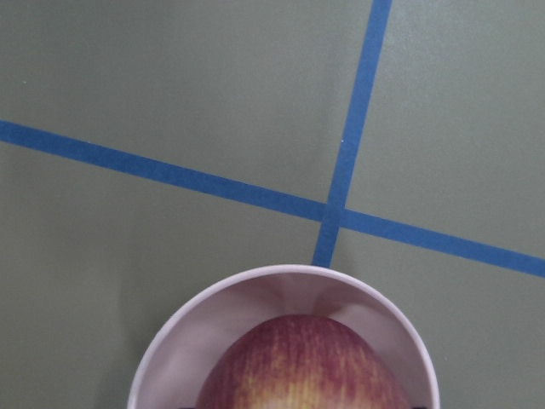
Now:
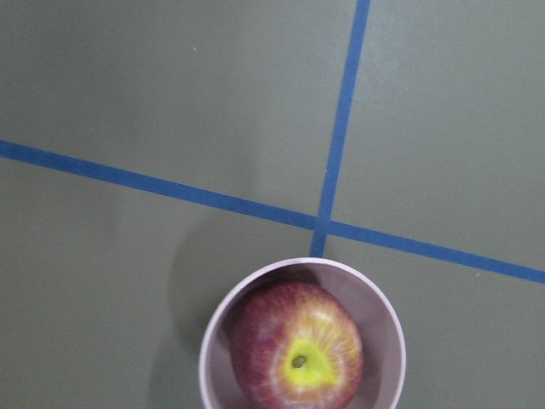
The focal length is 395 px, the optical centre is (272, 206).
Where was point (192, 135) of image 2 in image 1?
[156, 89]
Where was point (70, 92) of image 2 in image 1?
out of view
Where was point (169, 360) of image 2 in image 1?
[122, 388]
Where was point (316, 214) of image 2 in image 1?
[325, 200]
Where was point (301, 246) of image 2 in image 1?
[304, 243]
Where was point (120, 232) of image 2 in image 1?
[58, 217]
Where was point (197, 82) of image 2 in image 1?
[164, 14]
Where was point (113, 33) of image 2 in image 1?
out of view
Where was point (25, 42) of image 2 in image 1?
out of view
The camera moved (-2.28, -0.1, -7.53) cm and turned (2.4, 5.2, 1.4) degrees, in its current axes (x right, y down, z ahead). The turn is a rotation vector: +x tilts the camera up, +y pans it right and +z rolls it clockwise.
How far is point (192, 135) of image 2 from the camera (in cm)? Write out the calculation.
Same point in image 1: (156, 89)
Lens distortion: small
Corrected for the turn = (156, 89) rotated by (-2.4, -5.2, -1.4) degrees = (115, 107)
Disparity in x = 115 - 192 = -77 px
Pixels from centre = 115 - 272 = -157 px
Depth = (focal length * move right - pixels from centre * move ahead) / disparity = (395 * (-2.28) - (-157) * (-7.53)) / (-77) = (-900.6 - 1182.21) / (-77) = -2082.81 / (-77) = 27.0 cm
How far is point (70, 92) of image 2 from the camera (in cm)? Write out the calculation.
Same point in image 1: out of view, so can't triangulate
Depth ~ 25.4 cm
